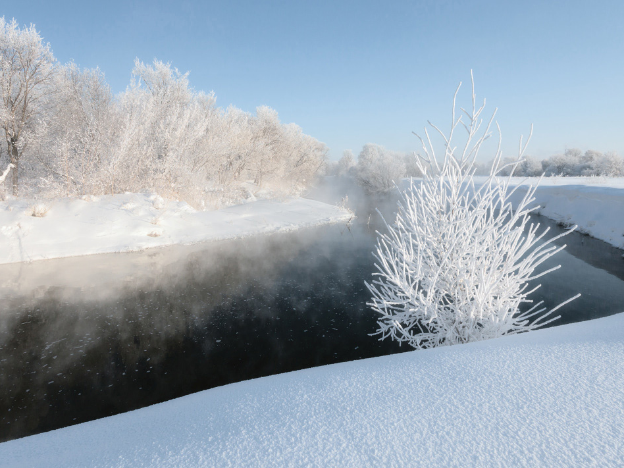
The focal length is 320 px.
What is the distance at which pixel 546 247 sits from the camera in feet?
34.5

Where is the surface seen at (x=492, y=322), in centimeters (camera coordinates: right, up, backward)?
(199, -97, -344)

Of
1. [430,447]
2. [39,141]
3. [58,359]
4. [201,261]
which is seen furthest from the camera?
[39,141]

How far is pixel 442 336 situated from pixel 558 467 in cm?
283

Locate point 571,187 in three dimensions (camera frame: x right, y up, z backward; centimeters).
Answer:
(1375, 248, -1638)

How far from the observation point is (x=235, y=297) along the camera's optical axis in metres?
7.18

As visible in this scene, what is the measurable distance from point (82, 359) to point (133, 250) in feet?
22.5

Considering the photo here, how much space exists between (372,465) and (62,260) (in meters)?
11.7

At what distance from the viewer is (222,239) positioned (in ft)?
42.7

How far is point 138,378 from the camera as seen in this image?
4478mm

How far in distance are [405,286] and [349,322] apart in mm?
2675

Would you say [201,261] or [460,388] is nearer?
[460,388]

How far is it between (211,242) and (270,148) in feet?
58.2

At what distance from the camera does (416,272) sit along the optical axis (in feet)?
12.1

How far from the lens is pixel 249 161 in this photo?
24.8 metres

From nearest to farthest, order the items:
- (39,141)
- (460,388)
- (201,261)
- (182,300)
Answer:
(460,388)
(182,300)
(201,261)
(39,141)

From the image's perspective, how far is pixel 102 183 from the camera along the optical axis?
13.2 metres

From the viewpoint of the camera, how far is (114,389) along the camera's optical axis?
428 cm

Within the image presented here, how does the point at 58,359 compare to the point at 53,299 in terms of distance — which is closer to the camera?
the point at 58,359

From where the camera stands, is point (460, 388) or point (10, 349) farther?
point (10, 349)

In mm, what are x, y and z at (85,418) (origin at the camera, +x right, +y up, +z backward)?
(-2568, -2092, -3772)

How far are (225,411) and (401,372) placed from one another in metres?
1.01

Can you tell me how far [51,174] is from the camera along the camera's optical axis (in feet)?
44.0
